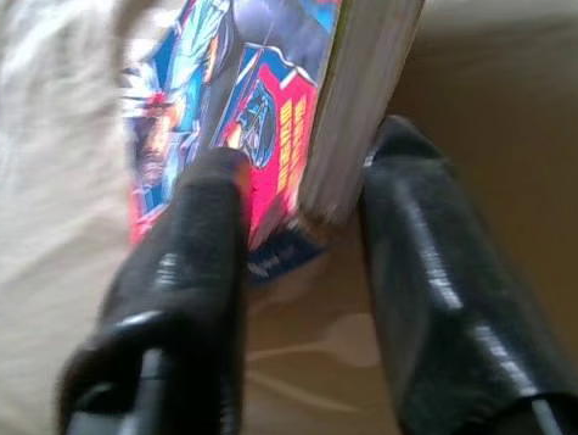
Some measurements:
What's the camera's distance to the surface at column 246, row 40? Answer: Looks like 16.0 centimeters.
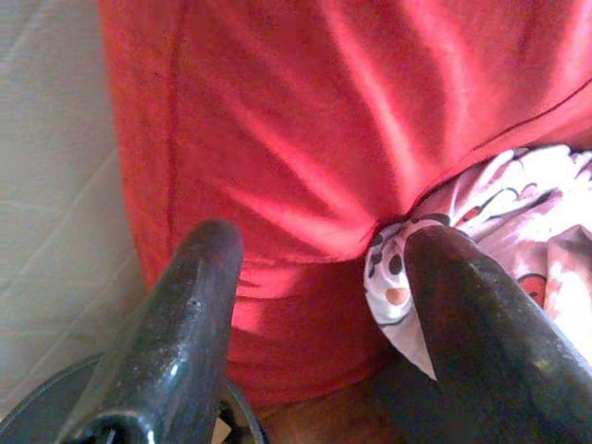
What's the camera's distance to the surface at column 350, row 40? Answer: Looks like 13.9 centimeters.
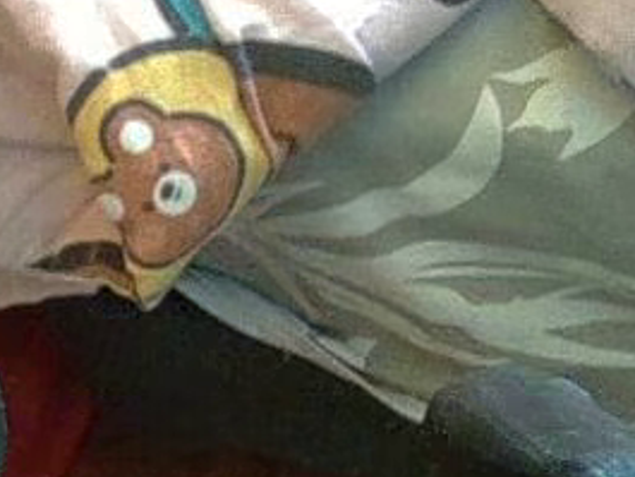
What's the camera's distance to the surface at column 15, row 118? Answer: Looks like 30.5 centimeters.
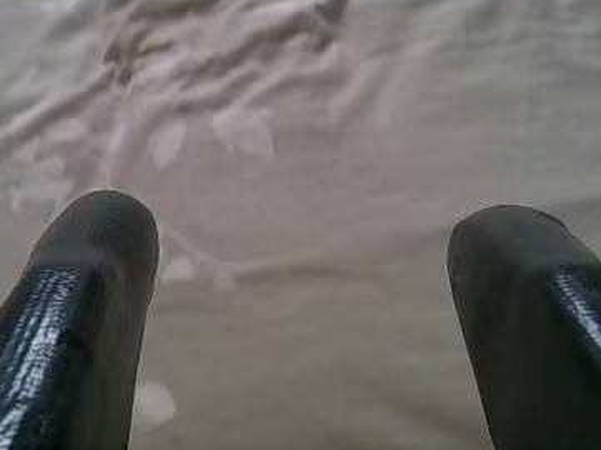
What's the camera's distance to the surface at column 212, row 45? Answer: Looks like 39.7 centimeters.
